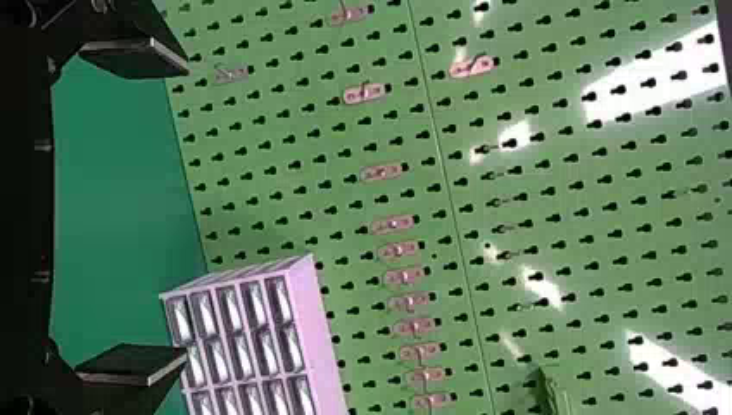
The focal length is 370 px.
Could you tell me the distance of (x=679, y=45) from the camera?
2.112 feet

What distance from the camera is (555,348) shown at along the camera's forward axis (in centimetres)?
68.6

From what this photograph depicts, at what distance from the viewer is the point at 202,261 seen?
29.06 inches

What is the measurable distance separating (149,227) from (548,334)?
728mm

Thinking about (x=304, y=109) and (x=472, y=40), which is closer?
(x=472, y=40)

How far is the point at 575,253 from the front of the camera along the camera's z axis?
67.3 cm

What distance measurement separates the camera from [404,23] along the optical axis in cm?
68.0

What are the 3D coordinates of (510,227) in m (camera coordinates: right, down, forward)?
(0.270, 0.032, 0.691)

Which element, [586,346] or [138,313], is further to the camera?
[586,346]

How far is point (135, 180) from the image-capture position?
1.980 feet

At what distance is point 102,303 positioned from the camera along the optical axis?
497mm

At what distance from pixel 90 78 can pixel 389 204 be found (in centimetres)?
51.8

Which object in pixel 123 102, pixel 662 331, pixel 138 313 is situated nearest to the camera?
pixel 138 313

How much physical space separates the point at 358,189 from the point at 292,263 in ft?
0.616

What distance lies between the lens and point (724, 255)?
64.6 centimetres

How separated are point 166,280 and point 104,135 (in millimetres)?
248

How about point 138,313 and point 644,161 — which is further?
point 644,161

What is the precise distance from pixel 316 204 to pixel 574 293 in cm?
50.6

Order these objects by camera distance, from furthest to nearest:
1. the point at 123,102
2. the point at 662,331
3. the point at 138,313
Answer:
the point at 662,331 > the point at 123,102 > the point at 138,313

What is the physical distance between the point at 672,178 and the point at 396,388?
24.76 inches

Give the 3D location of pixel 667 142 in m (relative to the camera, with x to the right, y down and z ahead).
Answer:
(0.528, -0.118, 0.644)

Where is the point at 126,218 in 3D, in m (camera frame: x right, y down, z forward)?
(-0.367, 0.013, 0.571)

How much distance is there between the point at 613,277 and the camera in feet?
2.193
